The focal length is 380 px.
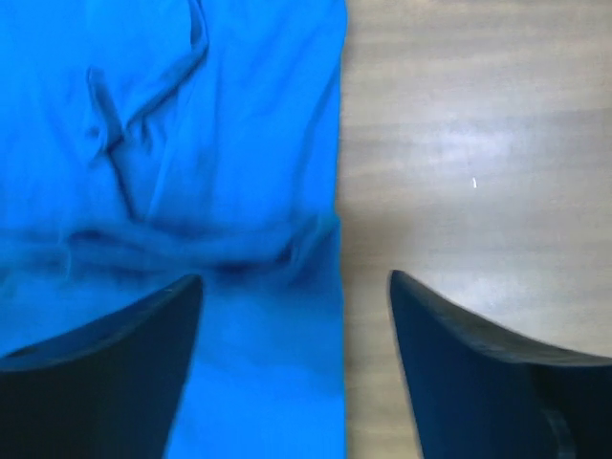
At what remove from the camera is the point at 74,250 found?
0.214 metres

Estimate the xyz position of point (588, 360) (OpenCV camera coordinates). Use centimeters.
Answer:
(4.6, 2.1, 6.1)

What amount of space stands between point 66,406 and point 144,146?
16.3 cm

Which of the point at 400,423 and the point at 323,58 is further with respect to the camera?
the point at 400,423

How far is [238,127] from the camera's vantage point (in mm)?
191

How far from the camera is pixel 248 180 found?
194 mm

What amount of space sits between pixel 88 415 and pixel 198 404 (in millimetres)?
157

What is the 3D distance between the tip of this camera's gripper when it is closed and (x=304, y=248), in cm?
4.9

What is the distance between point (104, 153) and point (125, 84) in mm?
38

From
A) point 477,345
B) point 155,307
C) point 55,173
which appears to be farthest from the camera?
point 55,173

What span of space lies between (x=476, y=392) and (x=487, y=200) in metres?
0.139

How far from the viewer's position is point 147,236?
207mm

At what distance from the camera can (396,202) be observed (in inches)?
7.67

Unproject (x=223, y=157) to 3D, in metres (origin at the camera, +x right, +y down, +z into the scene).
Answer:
(-0.043, -0.038, 0.193)

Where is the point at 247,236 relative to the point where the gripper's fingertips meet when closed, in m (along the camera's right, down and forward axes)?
(-0.027, -0.017, 0.051)

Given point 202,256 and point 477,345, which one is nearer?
point 477,345

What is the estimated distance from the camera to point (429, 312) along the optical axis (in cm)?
10.0

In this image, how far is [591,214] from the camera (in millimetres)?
184

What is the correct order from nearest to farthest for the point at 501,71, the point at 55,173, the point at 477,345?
the point at 477,345 < the point at 501,71 < the point at 55,173

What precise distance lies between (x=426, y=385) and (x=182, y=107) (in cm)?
17.3

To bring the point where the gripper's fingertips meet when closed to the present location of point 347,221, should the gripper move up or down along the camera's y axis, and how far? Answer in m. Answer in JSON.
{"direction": "up", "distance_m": 0.025}

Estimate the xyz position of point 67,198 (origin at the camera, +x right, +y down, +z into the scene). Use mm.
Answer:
(-133, -19, 208)

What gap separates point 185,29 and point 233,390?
0.193 metres

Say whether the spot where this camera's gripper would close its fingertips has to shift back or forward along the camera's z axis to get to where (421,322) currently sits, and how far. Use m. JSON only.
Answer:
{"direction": "back", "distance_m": 0.042}

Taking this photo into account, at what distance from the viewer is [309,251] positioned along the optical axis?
0.198 m

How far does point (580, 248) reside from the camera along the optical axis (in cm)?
18.7

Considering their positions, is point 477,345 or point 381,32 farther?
point 381,32
